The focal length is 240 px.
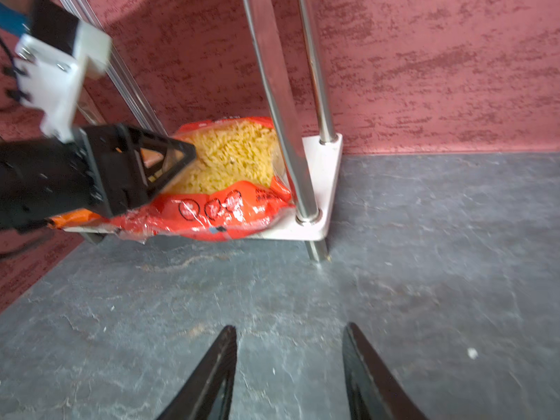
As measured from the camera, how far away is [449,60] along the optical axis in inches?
12.20

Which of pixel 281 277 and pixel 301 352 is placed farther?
pixel 281 277

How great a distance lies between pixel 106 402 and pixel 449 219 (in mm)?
428

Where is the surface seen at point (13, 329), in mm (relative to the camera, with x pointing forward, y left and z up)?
(378, 411, -173)

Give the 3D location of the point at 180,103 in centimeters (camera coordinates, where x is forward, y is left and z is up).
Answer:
(58.3, 24.6, 24.7)

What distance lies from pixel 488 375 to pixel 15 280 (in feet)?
2.41

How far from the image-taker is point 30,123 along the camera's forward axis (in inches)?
18.49

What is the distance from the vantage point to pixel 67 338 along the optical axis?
1.094 ft

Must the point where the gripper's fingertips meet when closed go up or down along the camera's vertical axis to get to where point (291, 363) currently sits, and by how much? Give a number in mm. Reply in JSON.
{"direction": "down", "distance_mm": 88}

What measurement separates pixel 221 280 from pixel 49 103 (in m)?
0.24

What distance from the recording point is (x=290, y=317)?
0.26 meters

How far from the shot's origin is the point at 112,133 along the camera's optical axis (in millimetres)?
185

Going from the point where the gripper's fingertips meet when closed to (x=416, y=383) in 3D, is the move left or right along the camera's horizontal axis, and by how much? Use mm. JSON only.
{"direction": "right", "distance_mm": 109}

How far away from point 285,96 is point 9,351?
0.50 m

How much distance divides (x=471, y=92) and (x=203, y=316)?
1.507 ft

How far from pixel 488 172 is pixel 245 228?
335 millimetres

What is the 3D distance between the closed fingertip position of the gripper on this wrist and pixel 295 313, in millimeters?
175

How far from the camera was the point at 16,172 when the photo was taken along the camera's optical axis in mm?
157

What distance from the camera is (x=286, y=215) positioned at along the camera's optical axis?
27.4cm

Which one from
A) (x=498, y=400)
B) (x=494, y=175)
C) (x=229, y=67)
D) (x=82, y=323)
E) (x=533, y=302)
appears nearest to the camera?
(x=498, y=400)

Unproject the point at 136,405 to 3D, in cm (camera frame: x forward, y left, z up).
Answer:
(24.4, 14.3, -18.4)

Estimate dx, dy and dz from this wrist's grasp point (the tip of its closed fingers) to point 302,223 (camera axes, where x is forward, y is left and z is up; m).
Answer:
(0.162, -0.023, 0.034)

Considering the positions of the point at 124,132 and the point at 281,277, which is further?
the point at 281,277

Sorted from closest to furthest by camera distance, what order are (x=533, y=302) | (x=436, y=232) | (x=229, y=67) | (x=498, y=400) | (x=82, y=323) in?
(x=498, y=400) < (x=533, y=302) < (x=436, y=232) < (x=82, y=323) < (x=229, y=67)

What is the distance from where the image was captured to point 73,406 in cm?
26.3

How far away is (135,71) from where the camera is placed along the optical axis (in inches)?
22.55

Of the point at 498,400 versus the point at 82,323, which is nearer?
the point at 498,400
